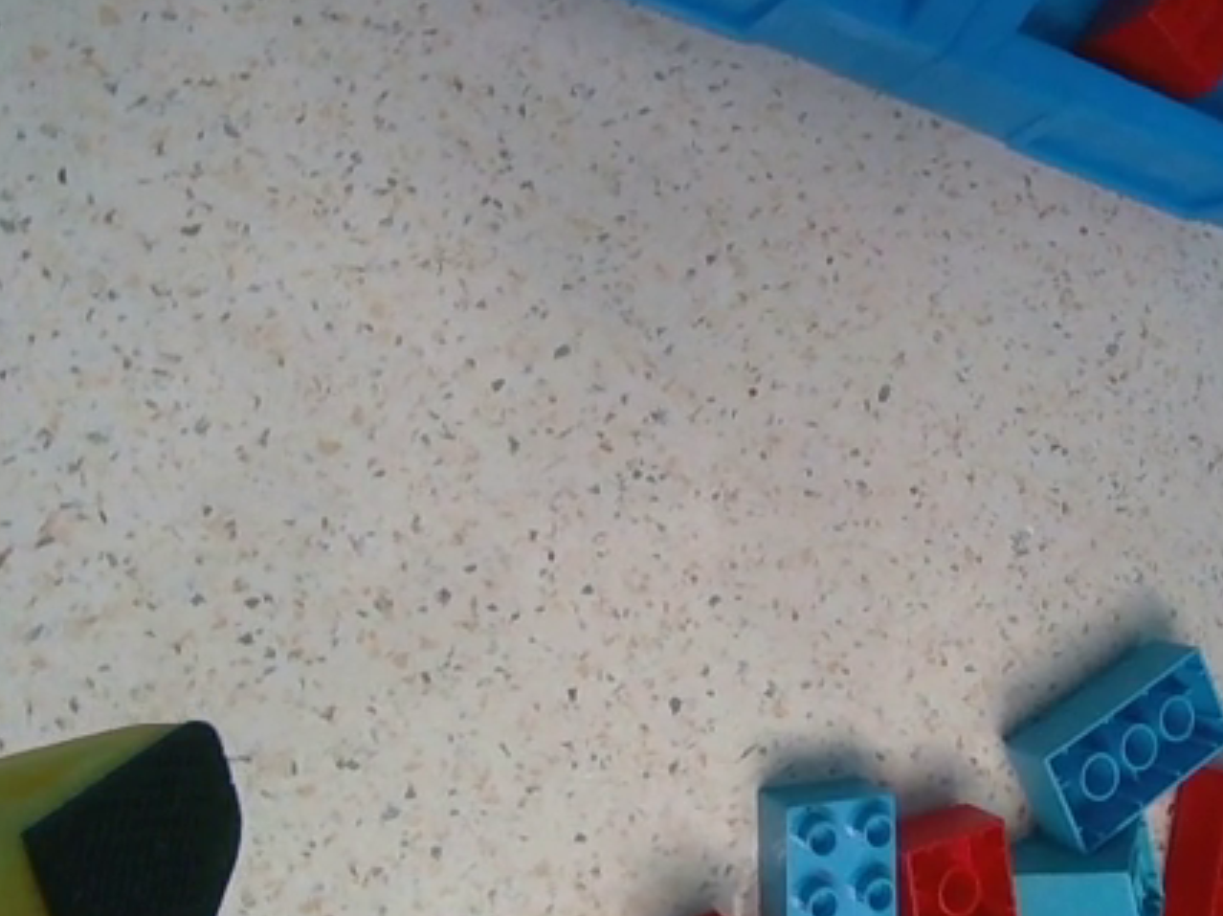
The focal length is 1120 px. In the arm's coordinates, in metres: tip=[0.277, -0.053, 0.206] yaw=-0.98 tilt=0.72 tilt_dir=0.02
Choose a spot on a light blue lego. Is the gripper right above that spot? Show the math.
Light blue lego: pixel (831, 831)
Going straight down, the gripper lands at: (431, 602)
Gap right in the picture ≈ 0.097 m
Gap up in the picture ≈ -0.059 m
Picture right, in the arm's axes = (cos(yaw), sin(yaw)) = (cos(-0.98), sin(-0.98)) = (0.557, -0.830)
Picture up, in the arm's axes = (-sin(yaw), cos(yaw)) = (0.830, 0.557)
Move = gap right × picture right + gap up × picture up = 0.097 × (0.557, -0.830) + (-0.059) × (0.830, 0.557) = (0.005, -0.113) m
New position = tip + move = (0.277, -0.053) + (0.005, -0.113) = (0.282, -0.166) m
Length of the move = √(0.005² + (-0.113)²) = 0.113 m
Lined up (within 0.02 m)? 0.113 ≥ 0.02, so no
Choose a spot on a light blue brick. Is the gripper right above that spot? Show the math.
Light blue brick: pixel (1086, 903)
Going straight down, the gripper lands at: (431, 602)
Gap right in the picture ≈ 0.171 m
Gap up in the picture ≈ -0.085 m
Picture right, in the arm's axes = (cos(yaw), sin(yaw)) = (cos(-0.98), sin(-0.98)) = (0.557, -0.830)
Picture up, in the arm's axes = (-sin(yaw), cos(yaw)) = (0.830, 0.557)
Move = gap right × picture right + gap up × picture up = 0.171 × (0.557, -0.830) + (-0.085) × (0.830, 0.557) = (0.025, -0.189) m
New position = tip + move = (0.277, -0.053) + (0.025, -0.189) = (0.302, -0.242) m
Length of the move = √(0.025² + (-0.189)²) = 0.191 m
Lined up (within 0.02 m)? 0.191 ≥ 0.02, so no
